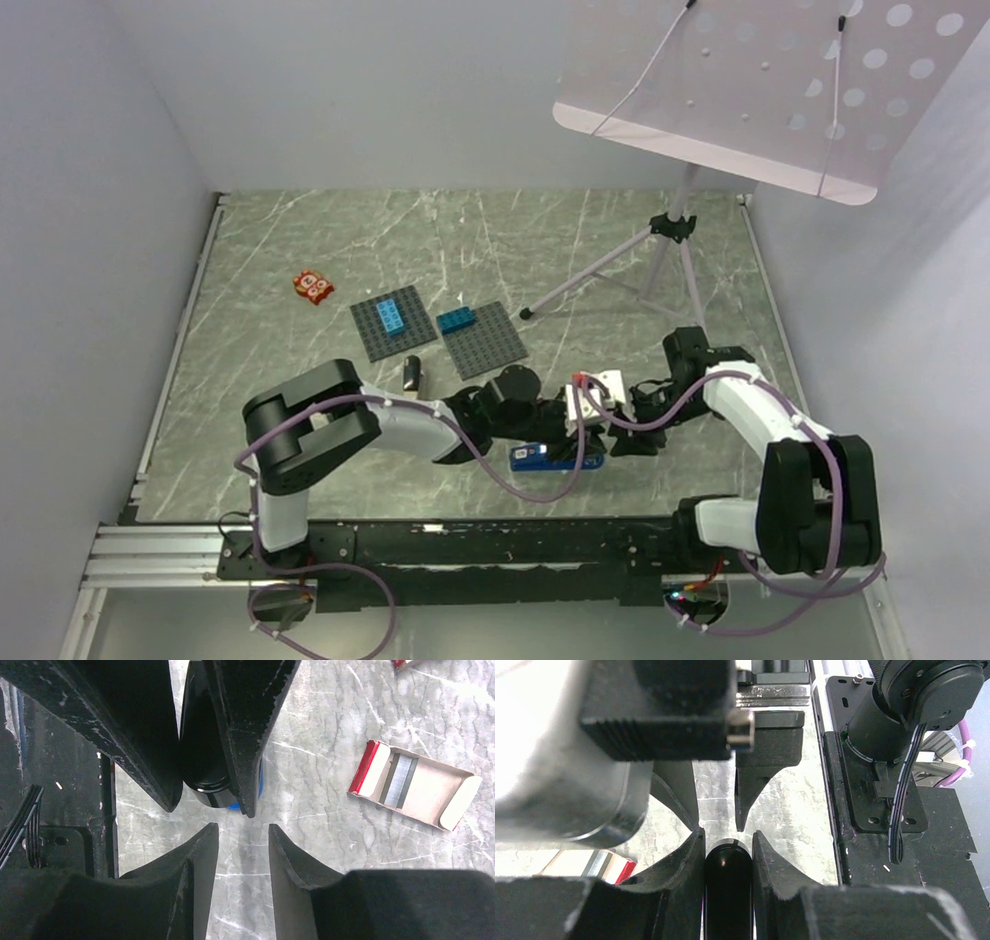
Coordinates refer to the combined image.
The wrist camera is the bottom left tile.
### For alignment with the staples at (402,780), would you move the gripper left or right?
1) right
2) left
1

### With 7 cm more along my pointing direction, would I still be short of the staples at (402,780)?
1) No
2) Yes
1

